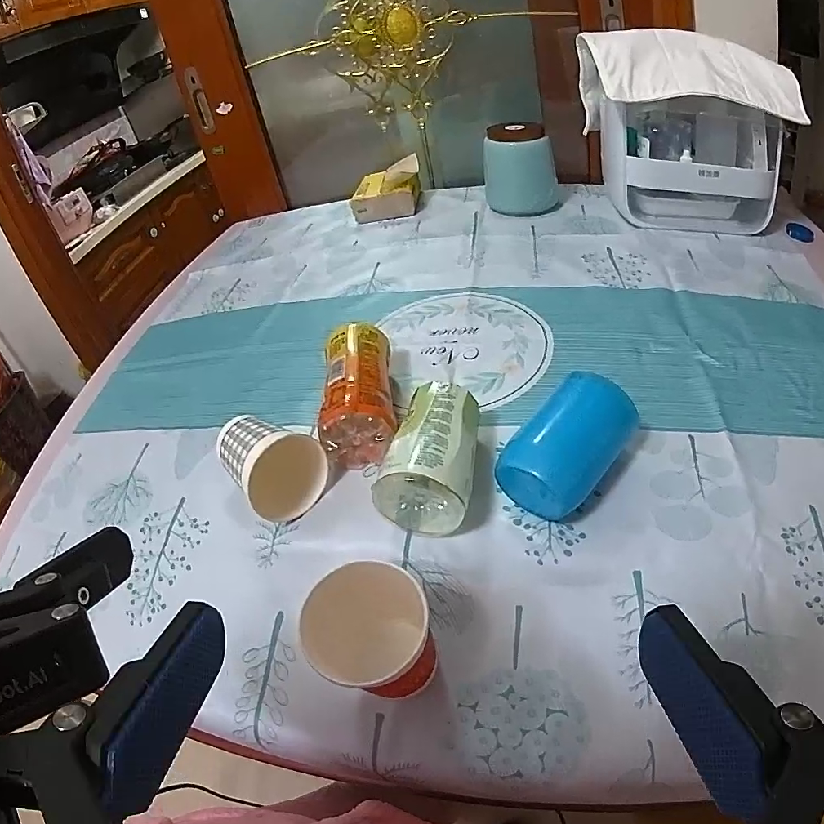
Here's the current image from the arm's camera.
Sweeping upward from the bottom border of the picture, would the grey checked paper cup at (270,465) be reached after the teal canister?
a. no
b. yes
Answer:
a. no
To group a napkin with the blue cup at (567,445), which side of the photo, left or right, should it be placed on?
a. left
b. right
Answer:
b. right
A helper must lay a rope straight from the camera to one object. Which requires the longest rope, the teal canister or the orange cup at (410,678)?
a. the teal canister
b. the orange cup
Answer:
a. the teal canister
A mislabeled point sits on the red paper cup at (368,629) although it was supposed to mark the teal canister. Is the mistake an offset to the left or right?
a. left
b. right
Answer:
a. left
Is it true or false that the teal canister lies on the side of the grey checked paper cup at (270,465) opposite the left?
a. false
b. true
Answer:
b. true
